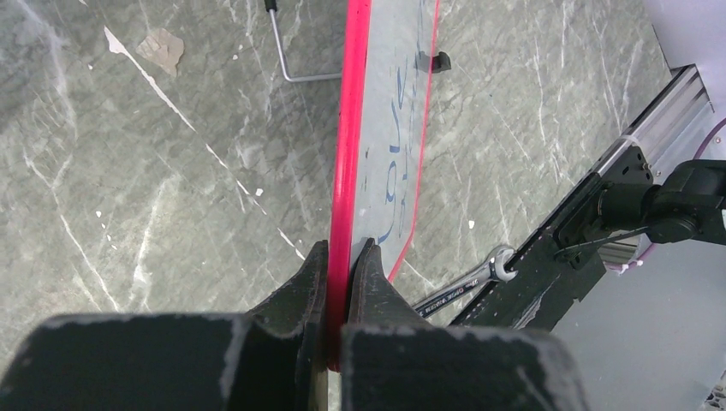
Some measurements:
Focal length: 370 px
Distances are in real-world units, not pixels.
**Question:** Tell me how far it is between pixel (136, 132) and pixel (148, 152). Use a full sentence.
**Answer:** Going straight from pixel (136, 132) to pixel (148, 152) covers 0.018 m.

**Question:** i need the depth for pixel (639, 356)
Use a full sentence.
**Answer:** The camera is separated from pixel (639, 356) by 0.569 m.

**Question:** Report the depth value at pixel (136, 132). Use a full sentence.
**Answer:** From the lens, pixel (136, 132) is about 0.301 m away.

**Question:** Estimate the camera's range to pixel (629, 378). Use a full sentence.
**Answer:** From the viewpoint of this photo, pixel (629, 378) is 0.564 m away.

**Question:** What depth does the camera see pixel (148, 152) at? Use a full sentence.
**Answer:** The camera sees pixel (148, 152) at a depth of 0.305 m.

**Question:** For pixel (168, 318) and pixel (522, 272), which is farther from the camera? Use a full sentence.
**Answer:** Of pixel (168, 318) and pixel (522, 272), the more remote from the camera is pixel (522, 272).

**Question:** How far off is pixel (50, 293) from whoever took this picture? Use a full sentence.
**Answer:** The camera sees pixel (50, 293) at a depth of 0.286 m.

